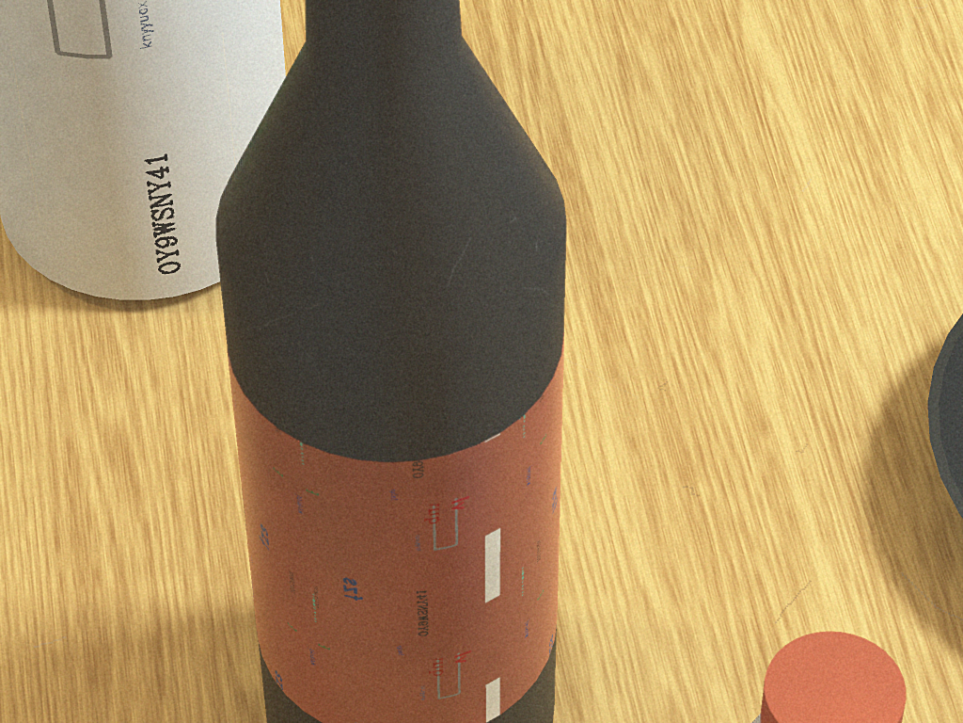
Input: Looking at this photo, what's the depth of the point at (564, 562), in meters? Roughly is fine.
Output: Approx. 0.82 meters
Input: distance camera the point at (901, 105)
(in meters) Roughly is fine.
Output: Approx. 0.93 meters
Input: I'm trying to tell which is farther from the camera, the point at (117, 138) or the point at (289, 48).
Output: The point at (289, 48)
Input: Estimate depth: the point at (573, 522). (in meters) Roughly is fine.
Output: Approx. 0.83 meters
